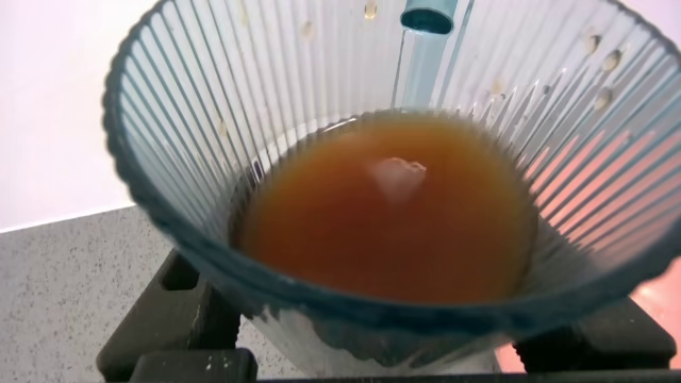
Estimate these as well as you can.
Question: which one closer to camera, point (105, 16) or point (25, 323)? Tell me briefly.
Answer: I'd say point (105, 16).

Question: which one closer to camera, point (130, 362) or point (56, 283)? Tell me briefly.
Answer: I'd say point (130, 362).

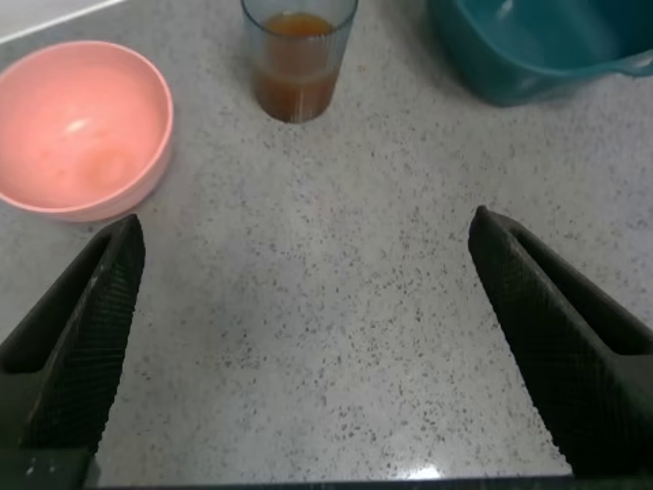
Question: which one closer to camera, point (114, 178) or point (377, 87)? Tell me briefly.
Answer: I'd say point (114, 178).

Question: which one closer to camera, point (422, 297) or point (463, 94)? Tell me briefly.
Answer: I'd say point (422, 297).

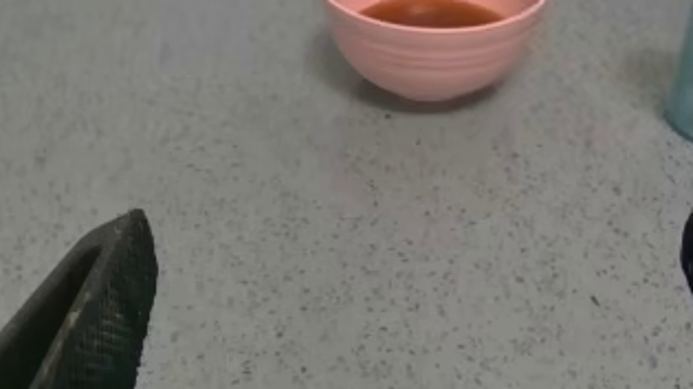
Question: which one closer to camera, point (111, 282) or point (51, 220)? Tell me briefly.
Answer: I'd say point (111, 282).

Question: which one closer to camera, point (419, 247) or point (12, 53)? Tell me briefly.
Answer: I'd say point (419, 247).

